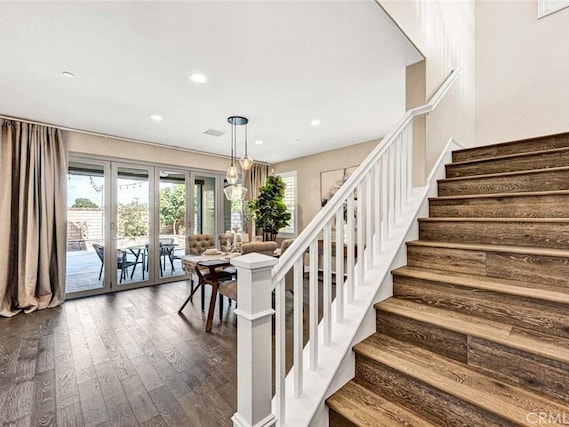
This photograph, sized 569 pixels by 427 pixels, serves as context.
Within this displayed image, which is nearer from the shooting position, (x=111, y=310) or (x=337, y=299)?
(x=337, y=299)

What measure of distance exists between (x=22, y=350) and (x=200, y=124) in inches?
125

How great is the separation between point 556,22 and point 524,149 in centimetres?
215

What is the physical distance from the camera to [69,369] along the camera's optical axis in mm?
2279

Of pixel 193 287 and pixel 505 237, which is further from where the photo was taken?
pixel 193 287

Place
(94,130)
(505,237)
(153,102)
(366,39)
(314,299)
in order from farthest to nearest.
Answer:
(94,130) → (153,102) → (366,39) → (505,237) → (314,299)

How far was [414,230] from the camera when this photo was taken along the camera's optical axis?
2.13m

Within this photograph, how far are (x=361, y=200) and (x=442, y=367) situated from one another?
0.98 meters

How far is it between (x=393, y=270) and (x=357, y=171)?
715 mm

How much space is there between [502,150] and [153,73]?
3.37m

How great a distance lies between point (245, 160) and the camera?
384cm

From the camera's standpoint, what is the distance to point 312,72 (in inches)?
103

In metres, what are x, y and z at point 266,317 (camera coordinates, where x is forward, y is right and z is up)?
(1.17, -0.08, -0.44)

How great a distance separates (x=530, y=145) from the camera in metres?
2.44

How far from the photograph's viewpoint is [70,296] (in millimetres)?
4258

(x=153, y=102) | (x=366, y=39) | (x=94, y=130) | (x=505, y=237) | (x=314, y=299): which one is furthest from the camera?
(x=94, y=130)

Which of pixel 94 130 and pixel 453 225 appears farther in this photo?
pixel 94 130

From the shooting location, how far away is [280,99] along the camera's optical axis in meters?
3.19

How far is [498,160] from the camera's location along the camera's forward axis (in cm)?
236

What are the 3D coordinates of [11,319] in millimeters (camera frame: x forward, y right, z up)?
(3441, -3364, -1307)

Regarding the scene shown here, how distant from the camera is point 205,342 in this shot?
107 inches

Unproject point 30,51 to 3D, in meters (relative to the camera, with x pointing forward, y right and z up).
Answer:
(2.27, -2.07, 1.32)

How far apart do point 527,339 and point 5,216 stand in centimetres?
529
